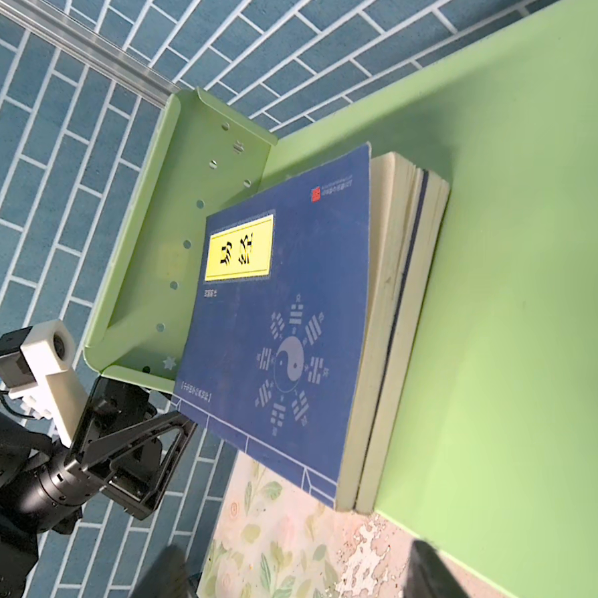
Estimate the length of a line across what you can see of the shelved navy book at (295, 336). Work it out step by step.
True size ≈ 13.2 cm
Edge pixels: (266, 465), (338, 157)
Apparent size = sqrt((338 - 266)^2 + (465 - 157)^2) = 316 px
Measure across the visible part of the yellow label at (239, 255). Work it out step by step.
True size ≈ 3.3 cm
Edge pixels: (236, 226), (242, 277)
Apparent size = sqrt((242 - 236)^2 + (277 - 226)^2) = 51 px
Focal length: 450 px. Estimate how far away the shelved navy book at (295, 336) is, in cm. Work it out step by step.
Depth = focal length * true size / apparent size = 450 * 13.2 / 316 = 18.8 cm
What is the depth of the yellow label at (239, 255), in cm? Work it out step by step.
Depth = focal length * true size / apparent size = 450 * 3.3 / 51 = 29.1 cm
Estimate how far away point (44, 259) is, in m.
0.673
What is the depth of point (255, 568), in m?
0.662
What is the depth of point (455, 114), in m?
0.205
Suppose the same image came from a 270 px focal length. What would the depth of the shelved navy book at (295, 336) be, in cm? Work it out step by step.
Depth = focal length * true size / apparent size = 270 * 13.2 / 316 = 11.3 cm
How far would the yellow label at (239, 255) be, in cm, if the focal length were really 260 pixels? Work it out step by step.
Depth = focal length * true size / apparent size = 260 * 3.3 / 51 = 16.8 cm
